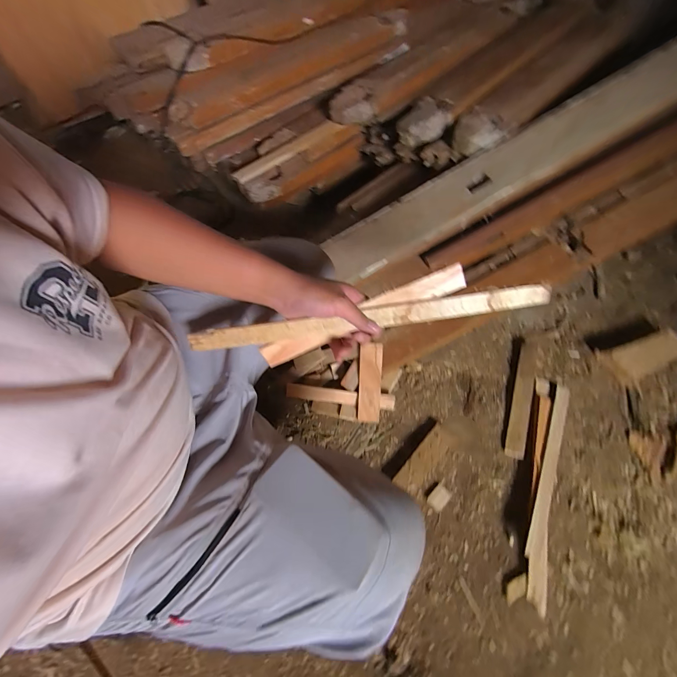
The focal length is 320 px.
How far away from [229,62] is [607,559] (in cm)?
147.0

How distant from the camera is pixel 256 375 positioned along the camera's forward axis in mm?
558

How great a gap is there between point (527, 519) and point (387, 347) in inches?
18.12

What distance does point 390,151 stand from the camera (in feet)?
2.979

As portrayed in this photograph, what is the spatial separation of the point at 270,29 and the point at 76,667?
1538 millimetres

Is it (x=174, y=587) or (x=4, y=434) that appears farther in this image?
(x=174, y=587)

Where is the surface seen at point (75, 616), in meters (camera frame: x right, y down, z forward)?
(-0.261, 0.276, 0.313)

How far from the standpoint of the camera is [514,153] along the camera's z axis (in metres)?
0.732

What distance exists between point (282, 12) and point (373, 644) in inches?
56.84

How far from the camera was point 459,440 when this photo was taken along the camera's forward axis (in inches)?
29.23

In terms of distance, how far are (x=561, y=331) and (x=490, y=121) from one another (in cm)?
56.0

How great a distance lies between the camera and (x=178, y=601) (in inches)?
13.16

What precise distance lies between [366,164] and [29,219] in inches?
41.95

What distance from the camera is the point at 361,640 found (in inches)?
14.65

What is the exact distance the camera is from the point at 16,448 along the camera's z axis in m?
0.196

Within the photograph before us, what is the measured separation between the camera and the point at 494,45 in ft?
3.091

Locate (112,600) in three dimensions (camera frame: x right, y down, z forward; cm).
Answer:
(-23.1, 26.7, 32.1)

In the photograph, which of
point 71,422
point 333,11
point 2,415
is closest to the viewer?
point 2,415

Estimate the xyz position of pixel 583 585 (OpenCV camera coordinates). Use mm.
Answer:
(469, 473, 603)

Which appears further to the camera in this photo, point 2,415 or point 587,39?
point 587,39

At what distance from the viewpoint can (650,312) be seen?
0.856 metres

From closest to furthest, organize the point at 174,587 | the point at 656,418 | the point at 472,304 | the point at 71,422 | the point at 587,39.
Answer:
the point at 71,422, the point at 174,587, the point at 472,304, the point at 656,418, the point at 587,39

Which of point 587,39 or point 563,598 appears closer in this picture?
point 563,598
